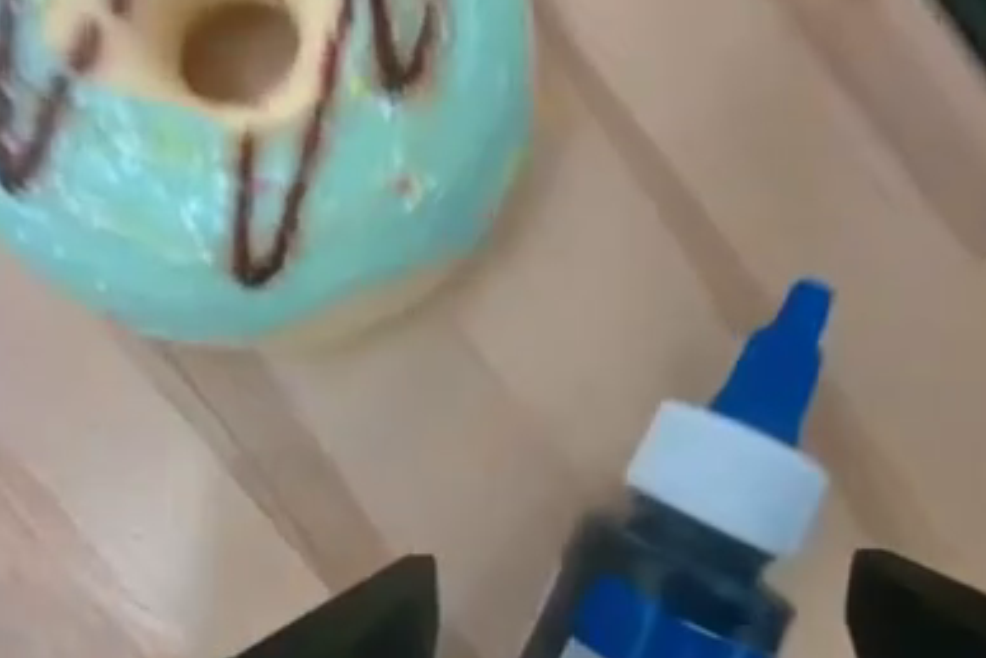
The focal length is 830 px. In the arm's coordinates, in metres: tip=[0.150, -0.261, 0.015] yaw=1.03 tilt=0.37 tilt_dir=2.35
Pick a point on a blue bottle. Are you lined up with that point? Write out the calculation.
Blue bottle: pixel (664, 646)
Spot straight below the gripper: (655, 582)
Offset right in the image ~ -0.002 m
Offset up in the image ~ -0.005 m
Image right, in the arm's axes = (cos(yaw), sin(yaw)) = (cos(1.03), sin(1.03)) = (0.515, 0.857)
Image up, in the arm's axes = (-sin(yaw), cos(yaw)) = (-0.857, 0.515)
Move = offset right * image right + offset up * image up = -0.002 * (0.515, 0.857) + (-0.005) * (-0.857, 0.515) = (0.003, -0.004) m
New position = tip + move = (0.150, -0.261) + (0.003, -0.004) = (0.153, -0.265) m
Length of the move = sqrt(0.003**2 + (-0.004)**2) = 0.005 m
Lined up (within 0.02 m)? 0.005 < 0.02, so yes
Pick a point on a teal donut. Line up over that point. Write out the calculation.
Teal donut: pixel (222, 128)
Spot straight below the gripper: (655, 582)
Offset right in the image ~ -0.059 m
Offset up in the image ~ 0.064 m
Image right, in the arm's axes = (cos(yaw), sin(yaw)) = (cos(1.03), sin(1.03)) = (0.515, 0.857)
Image up, in the arm's axes = (-sin(yaw), cos(yaw)) = (-0.857, 0.515)
Move = offset right * image right + offset up * image up = -0.059 * (0.515, 0.857) + 0.064 * (-0.857, 0.515) = (-0.085, -0.018) m
New position = tip + move = (0.150, -0.261) + (-0.085, -0.018) = (0.065, -0.279) m
Length of the move = sqrt((-0.085)**2 + (-0.018)**2) = 0.087 m
Lined up before the move (within 0.02 m)? 0.087 >= 0.02, so no
